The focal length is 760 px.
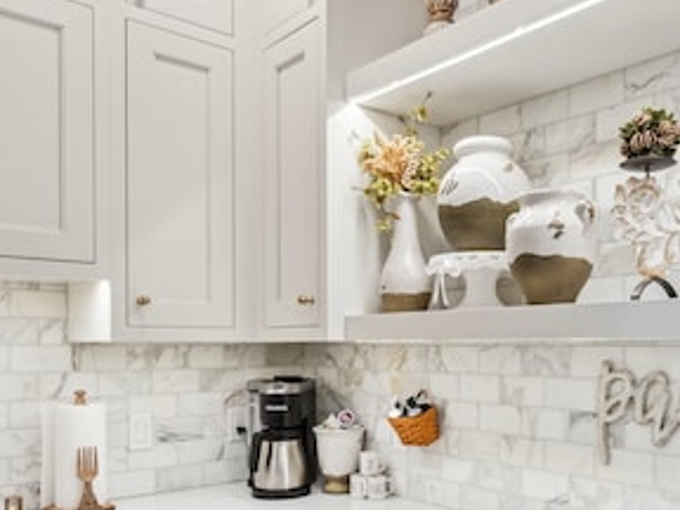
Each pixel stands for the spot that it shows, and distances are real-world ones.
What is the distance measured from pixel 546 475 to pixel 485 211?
716mm

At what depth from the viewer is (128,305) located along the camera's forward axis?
232 centimetres

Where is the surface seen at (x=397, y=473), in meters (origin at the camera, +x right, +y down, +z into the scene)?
(0.19, 0.71, 2.41)

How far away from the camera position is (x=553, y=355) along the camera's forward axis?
192 centimetres

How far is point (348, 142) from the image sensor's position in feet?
7.47

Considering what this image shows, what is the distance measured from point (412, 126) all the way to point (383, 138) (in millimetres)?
120

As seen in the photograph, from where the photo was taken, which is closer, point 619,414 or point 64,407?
point 619,414

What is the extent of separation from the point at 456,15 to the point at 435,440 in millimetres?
1289

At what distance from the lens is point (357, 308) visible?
221cm

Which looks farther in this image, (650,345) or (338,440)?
(338,440)

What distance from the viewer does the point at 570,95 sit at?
6.52 ft

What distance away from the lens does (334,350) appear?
2745 millimetres

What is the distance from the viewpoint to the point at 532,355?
78.1 inches

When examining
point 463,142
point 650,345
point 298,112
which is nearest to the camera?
point 650,345

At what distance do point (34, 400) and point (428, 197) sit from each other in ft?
4.36

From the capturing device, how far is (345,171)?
2.25 m

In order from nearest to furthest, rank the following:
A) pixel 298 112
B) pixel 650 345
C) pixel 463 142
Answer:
pixel 650 345 → pixel 463 142 → pixel 298 112

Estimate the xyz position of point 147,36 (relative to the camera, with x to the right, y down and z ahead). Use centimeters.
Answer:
(-53, -62, 243)

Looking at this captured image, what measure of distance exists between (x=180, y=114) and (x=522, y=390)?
132cm

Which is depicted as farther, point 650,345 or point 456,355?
point 456,355

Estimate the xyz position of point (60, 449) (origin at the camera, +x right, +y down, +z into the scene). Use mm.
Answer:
(-792, 575, 2331)

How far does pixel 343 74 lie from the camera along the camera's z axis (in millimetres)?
2289

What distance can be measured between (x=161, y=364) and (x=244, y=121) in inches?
33.3
